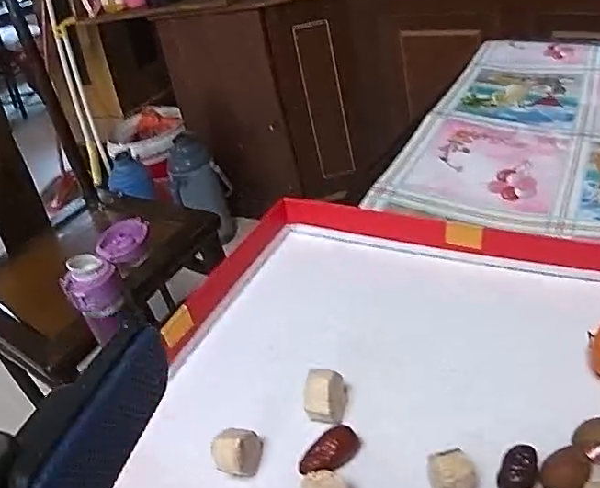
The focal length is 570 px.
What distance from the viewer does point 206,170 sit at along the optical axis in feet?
5.62

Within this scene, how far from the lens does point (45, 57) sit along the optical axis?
199.0 centimetres

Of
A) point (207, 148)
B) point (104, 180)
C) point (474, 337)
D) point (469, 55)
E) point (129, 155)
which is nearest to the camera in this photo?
point (474, 337)

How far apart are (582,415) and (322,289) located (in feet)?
0.60

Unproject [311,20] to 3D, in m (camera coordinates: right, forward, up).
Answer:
(0.018, 1.460, 0.602)

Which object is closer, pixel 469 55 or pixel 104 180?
pixel 469 55

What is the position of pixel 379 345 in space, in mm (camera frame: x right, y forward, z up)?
(44, 323, -59)

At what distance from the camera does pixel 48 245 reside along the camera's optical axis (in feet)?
3.46

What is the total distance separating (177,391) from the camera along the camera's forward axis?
0.32 meters

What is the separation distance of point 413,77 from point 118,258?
112.2cm

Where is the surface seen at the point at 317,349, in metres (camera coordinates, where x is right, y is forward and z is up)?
(0.009, 0.328, -0.062)

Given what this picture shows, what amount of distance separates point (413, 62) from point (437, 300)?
4.117 feet

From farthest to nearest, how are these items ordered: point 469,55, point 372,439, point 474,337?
point 469,55 > point 474,337 > point 372,439

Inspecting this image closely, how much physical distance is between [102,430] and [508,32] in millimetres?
1415

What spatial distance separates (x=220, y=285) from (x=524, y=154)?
29.3cm

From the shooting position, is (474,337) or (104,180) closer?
(474,337)

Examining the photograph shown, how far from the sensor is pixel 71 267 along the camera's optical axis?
0.59 m

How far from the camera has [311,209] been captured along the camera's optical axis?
16.05 inches

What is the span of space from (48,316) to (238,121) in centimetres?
98.8

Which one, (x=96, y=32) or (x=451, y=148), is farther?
(x=96, y=32)

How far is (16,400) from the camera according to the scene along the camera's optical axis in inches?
56.48

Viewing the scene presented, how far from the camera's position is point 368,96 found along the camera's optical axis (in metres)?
1.60

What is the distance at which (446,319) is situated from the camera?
327 mm
